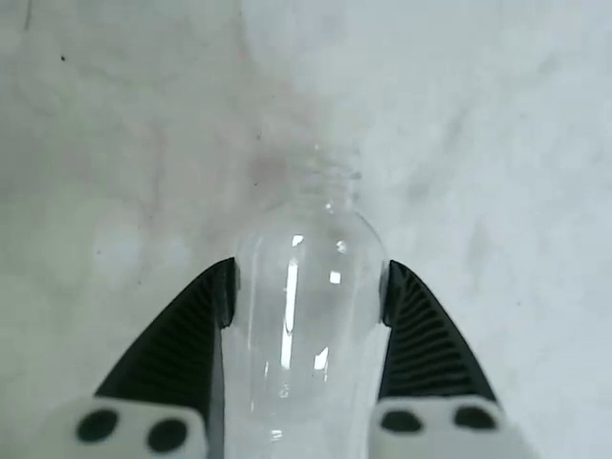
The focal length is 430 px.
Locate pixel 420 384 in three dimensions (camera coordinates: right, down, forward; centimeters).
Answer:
(2.2, 3.2, 9.0)

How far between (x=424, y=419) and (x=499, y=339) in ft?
0.354

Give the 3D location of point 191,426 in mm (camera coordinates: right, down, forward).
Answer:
(-21, 33, 74)

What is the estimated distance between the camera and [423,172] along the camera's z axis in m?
0.147

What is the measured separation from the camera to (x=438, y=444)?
7.2 centimetres

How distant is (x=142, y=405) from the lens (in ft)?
0.250

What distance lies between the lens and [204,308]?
0.111m

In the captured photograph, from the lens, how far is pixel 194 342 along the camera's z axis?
0.325ft

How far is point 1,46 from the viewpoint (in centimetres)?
13.0

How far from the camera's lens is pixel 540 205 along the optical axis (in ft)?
0.503

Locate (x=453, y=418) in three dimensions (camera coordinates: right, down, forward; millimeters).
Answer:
(25, 34, 77)

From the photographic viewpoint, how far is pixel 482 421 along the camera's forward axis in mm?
77

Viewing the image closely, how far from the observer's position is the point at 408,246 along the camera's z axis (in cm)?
15.5

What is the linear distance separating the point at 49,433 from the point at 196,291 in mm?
50

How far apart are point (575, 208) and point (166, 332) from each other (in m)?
0.142
